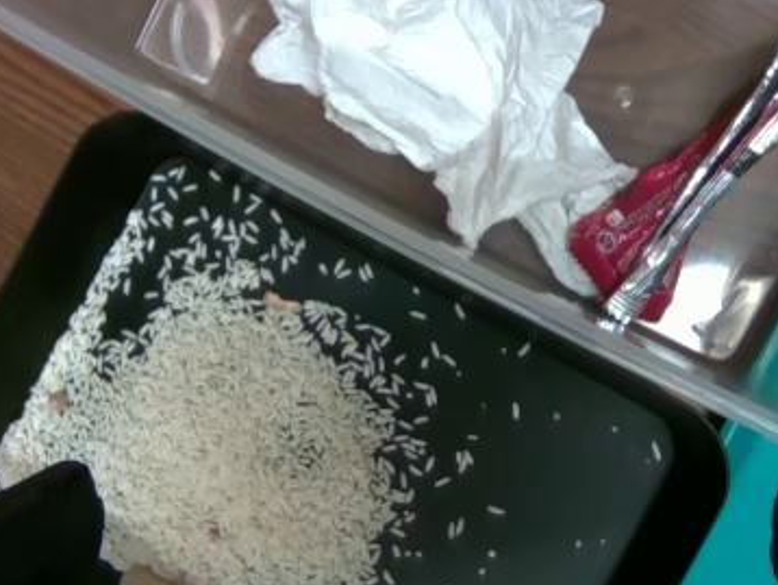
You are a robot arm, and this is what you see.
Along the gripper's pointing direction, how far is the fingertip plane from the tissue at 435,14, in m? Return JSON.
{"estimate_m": 0.211}
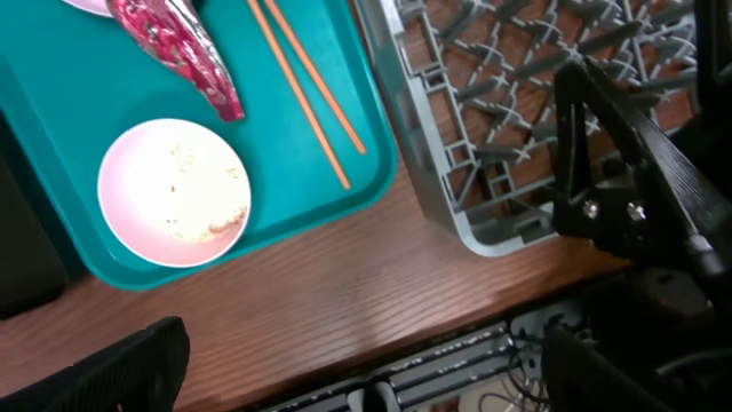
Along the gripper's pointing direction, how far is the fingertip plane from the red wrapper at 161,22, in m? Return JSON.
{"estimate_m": 0.242}
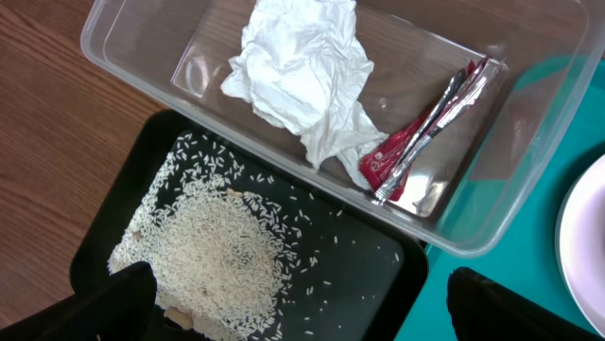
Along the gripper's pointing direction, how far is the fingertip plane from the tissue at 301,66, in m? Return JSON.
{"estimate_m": 0.211}
